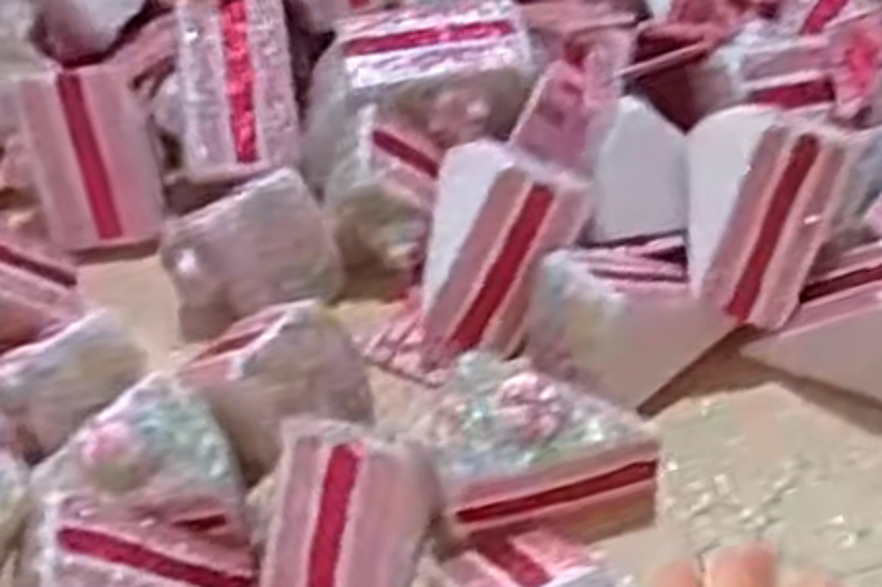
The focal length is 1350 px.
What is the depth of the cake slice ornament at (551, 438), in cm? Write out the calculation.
Edge pixels: (422, 446), (660, 447)
Actual span ≈ 9.5 cm
Apparent span = √((660 − 422)² + (447 − 446)²) = 238 px
Distance = focal length × actual span ÷ apparent span = 1350 × 9.5 ÷ 238 = 53.9 cm
